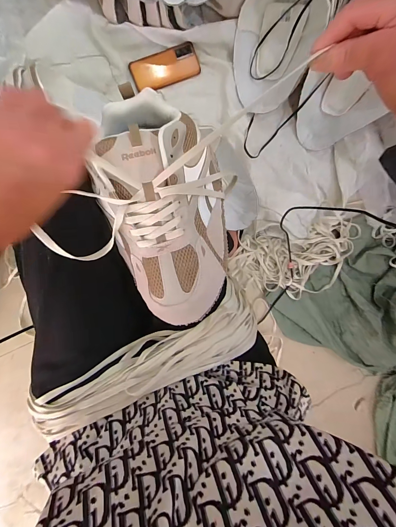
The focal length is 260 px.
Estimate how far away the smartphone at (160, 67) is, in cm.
64.3
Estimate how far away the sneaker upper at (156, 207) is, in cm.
30.7
